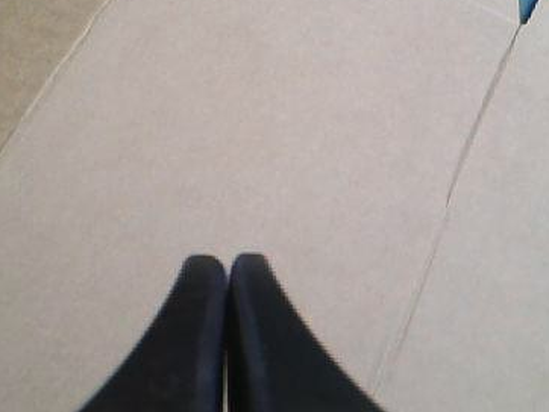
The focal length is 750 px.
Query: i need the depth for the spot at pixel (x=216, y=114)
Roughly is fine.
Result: 340mm
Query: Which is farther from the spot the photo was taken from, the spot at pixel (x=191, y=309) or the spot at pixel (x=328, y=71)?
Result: the spot at pixel (x=328, y=71)
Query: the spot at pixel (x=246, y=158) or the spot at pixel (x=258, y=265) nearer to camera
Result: the spot at pixel (x=258, y=265)
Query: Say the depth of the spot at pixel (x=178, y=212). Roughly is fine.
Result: 323mm
